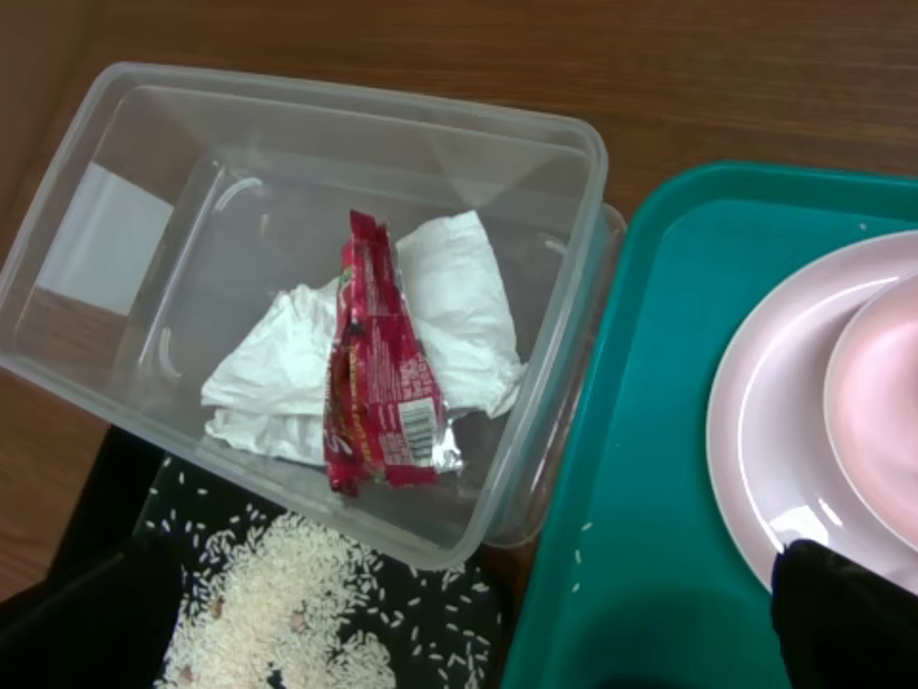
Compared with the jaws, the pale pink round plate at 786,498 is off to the right.
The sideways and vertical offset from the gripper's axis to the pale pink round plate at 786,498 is 137mm right and 109mm down.
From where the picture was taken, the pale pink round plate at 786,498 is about 274mm away.
